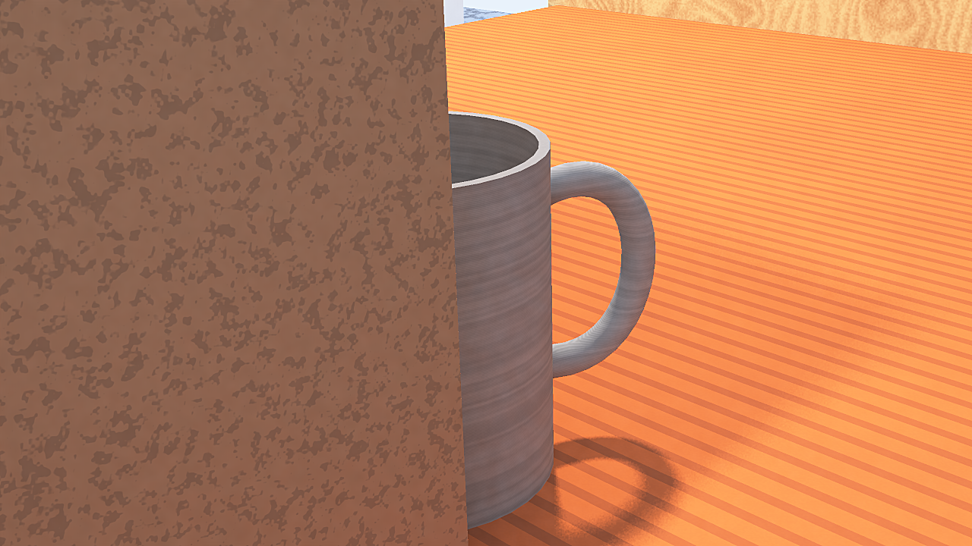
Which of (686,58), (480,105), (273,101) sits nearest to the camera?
(273,101)

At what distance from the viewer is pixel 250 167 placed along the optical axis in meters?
0.18

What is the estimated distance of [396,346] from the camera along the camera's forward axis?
0.21 m

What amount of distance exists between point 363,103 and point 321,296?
0.112ft

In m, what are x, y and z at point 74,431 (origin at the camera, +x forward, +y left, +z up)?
(0.172, 0.063, -0.024)

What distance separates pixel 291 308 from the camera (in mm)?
191

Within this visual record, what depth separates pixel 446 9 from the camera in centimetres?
119.9

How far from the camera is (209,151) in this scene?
17.3 centimetres

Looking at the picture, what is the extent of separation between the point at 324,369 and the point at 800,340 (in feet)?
0.77

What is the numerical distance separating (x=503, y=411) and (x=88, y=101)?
152 millimetres

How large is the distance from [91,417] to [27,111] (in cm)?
4.9

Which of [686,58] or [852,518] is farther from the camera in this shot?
[686,58]

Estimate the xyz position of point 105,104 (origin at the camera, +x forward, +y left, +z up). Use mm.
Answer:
(161, 55, 24)

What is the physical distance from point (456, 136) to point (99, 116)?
169mm

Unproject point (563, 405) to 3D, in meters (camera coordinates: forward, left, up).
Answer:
(0.350, -0.024, -0.042)

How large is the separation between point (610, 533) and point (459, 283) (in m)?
0.08

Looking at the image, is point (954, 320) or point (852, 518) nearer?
point (852, 518)

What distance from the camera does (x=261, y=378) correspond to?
19.1cm

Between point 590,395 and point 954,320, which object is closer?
point 590,395

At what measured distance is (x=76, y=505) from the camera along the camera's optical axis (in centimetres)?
17.5

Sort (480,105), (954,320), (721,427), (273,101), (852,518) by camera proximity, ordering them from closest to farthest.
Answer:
(273,101) → (852,518) → (721,427) → (954,320) → (480,105)

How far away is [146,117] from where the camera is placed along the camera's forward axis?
165 mm

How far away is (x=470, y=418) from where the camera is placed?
0.28 metres
